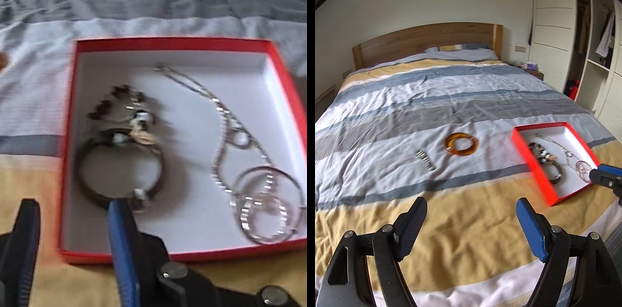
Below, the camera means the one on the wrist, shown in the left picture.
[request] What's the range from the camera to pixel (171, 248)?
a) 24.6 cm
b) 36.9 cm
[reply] a)
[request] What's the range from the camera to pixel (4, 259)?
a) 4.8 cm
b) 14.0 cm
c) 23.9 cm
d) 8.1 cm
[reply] d)
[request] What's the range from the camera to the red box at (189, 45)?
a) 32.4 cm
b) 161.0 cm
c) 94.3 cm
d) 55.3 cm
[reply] a)
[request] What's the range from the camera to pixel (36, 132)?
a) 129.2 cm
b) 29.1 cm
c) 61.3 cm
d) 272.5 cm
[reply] b)
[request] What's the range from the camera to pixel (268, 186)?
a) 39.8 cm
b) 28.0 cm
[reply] b)
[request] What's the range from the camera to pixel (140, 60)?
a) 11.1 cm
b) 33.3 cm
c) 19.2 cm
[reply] b)
